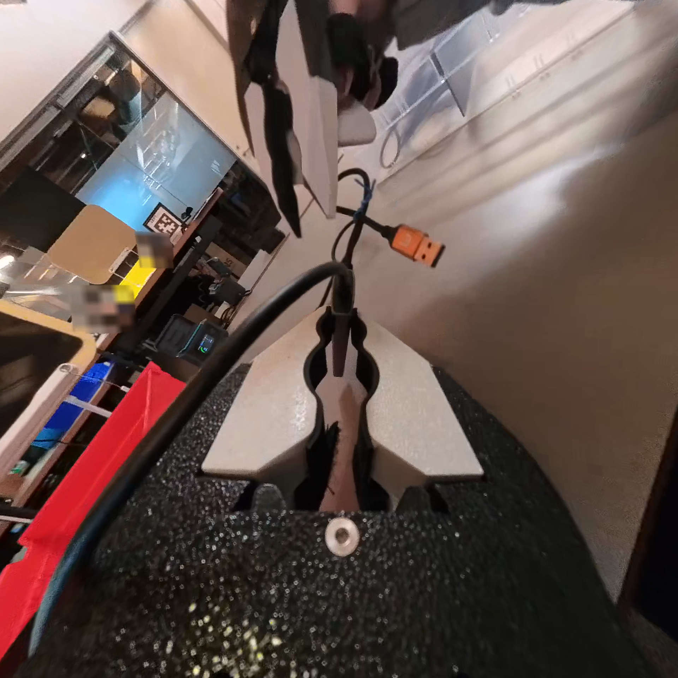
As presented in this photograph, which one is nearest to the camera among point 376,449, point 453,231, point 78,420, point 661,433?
point 376,449

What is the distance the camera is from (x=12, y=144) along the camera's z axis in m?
2.658

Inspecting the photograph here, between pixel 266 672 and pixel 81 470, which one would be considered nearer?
pixel 266 672

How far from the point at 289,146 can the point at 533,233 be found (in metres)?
0.172

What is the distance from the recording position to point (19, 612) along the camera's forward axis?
0.753 feet

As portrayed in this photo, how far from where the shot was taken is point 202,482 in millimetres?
62

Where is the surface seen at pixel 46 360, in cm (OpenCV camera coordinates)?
(-40.7, 3.0, 39.6)

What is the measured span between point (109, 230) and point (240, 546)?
1.846 metres

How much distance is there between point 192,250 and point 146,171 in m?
2.515

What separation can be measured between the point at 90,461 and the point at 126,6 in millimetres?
4788

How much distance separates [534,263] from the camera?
16.9cm

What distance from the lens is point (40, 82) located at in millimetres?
2659

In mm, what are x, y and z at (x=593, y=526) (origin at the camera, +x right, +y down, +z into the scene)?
(89, 66, 99)

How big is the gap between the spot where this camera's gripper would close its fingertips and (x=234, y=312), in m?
0.488

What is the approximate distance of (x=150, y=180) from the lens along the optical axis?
3.274 m

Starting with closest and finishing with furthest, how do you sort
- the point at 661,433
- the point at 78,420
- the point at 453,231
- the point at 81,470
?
the point at 661,433, the point at 453,231, the point at 81,470, the point at 78,420

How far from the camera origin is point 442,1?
0.565ft

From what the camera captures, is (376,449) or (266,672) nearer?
(266,672)

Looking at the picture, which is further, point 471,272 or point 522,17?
point 522,17

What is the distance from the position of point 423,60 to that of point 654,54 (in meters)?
0.179

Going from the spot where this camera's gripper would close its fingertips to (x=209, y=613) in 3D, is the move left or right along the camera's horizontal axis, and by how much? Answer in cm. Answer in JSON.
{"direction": "left", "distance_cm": 1.9}

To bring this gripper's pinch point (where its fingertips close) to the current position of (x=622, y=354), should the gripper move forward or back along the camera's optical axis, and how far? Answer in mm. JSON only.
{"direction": "back", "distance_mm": 33}

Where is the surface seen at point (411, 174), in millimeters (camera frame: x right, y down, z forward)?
(90, -203, 353)

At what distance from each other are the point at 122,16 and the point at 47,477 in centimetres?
431.4

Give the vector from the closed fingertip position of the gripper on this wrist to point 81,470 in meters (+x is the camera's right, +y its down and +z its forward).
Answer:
(-0.271, 0.153, 0.147)

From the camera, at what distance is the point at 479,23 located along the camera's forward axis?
0.253m

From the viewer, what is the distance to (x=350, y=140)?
172 mm
